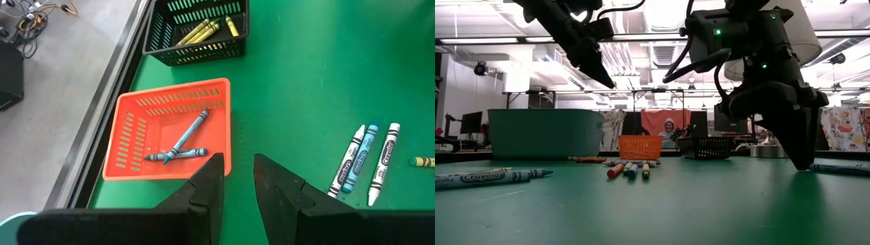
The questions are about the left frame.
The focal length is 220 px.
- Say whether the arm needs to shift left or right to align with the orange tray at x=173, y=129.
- left
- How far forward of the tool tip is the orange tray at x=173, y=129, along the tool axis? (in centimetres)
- 19.5cm
